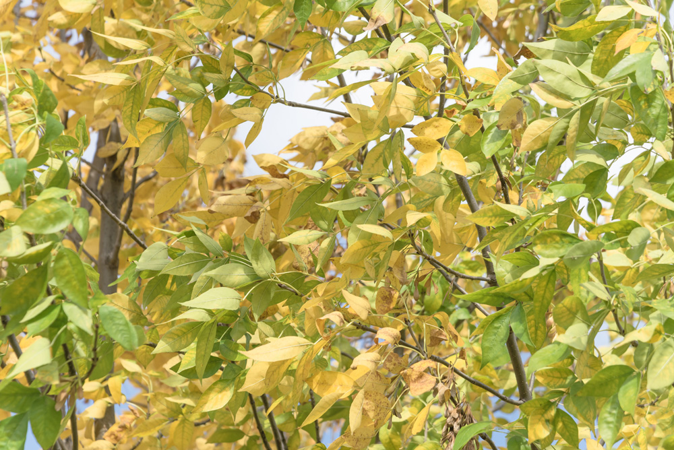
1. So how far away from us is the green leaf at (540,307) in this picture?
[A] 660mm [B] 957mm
B
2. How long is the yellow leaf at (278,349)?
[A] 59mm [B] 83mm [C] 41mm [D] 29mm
B
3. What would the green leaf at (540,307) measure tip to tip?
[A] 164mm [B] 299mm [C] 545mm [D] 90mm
D
